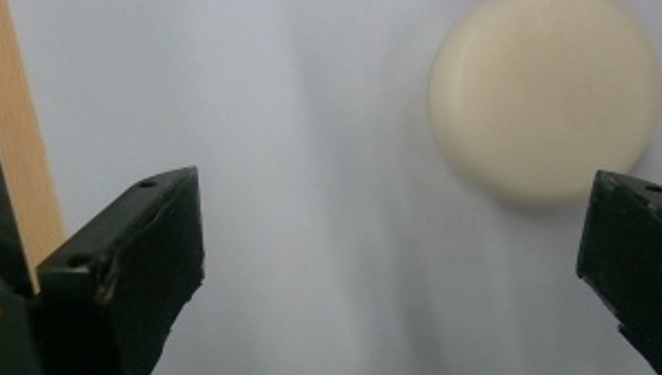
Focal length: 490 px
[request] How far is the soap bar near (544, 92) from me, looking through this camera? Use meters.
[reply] 0.133
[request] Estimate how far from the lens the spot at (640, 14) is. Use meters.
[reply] 0.165
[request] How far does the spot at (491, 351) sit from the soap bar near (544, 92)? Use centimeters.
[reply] 9.9
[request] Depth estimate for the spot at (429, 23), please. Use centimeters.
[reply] 17.0
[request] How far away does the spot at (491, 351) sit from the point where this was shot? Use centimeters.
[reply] 18.0
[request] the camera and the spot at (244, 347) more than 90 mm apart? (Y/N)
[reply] Y.
